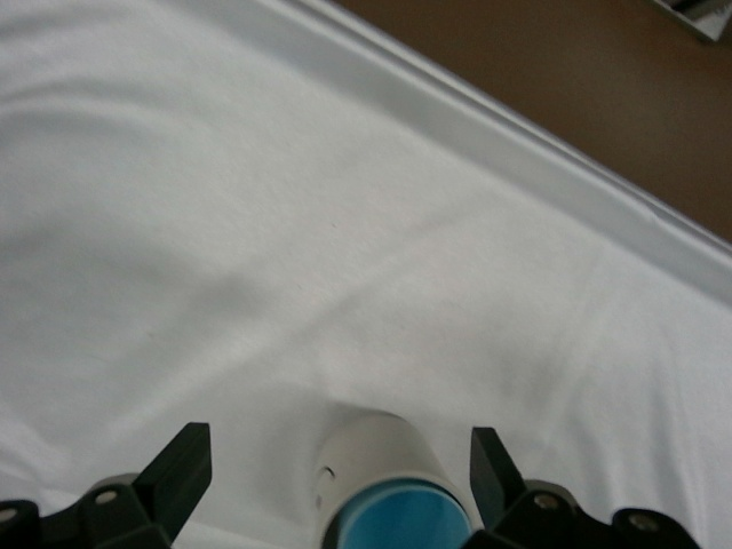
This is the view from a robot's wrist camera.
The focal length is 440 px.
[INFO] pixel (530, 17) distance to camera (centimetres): 30.3
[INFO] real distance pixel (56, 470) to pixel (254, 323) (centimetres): 16.3
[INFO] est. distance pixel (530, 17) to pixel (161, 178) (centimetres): 27.0
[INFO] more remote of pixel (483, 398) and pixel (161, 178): pixel (483, 398)
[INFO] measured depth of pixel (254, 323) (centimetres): 30.1
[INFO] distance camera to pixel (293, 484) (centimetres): 31.8
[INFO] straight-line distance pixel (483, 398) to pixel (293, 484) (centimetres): 15.2
